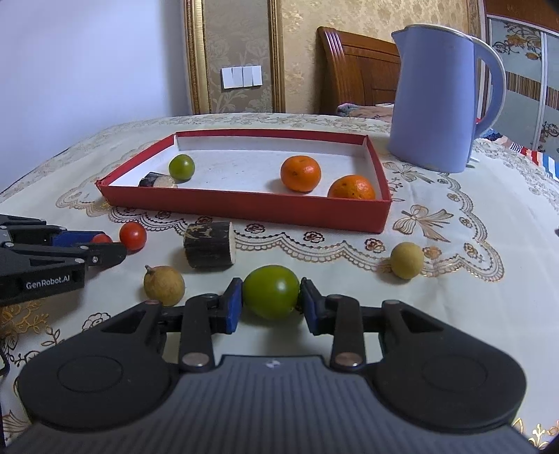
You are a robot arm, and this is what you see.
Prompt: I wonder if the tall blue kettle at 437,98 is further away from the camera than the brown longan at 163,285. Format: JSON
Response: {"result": true}

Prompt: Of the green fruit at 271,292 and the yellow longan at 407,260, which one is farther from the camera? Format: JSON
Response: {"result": "yellow longan"}

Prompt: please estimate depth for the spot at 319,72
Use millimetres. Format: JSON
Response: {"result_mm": 1152}

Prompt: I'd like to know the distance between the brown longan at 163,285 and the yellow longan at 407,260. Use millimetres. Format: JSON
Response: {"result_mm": 170}

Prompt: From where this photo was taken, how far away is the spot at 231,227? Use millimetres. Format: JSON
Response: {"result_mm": 195}

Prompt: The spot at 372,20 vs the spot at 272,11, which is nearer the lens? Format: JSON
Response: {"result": "spot at 272,11"}

